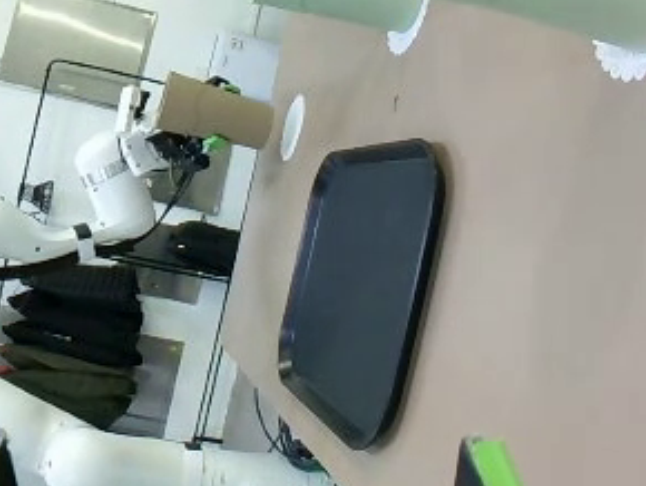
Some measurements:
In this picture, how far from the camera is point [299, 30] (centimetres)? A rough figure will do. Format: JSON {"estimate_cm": 122}
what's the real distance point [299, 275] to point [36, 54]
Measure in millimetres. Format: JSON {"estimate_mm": 3796}
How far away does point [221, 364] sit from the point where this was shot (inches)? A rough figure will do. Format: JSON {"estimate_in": 184}
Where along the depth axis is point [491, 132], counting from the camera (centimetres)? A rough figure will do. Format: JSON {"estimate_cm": 58}
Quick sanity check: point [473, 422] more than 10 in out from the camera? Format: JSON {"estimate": true}
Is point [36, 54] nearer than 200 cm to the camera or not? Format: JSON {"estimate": false}
